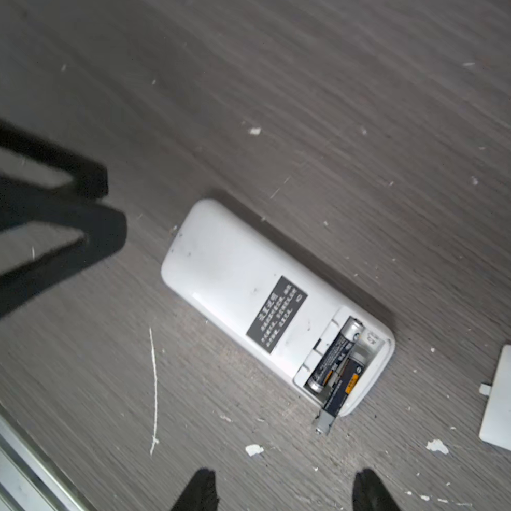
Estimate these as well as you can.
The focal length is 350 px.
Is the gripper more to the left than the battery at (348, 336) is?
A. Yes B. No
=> A
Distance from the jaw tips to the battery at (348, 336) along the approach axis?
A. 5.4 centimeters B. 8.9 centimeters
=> B
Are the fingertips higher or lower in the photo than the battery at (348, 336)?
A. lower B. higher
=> A
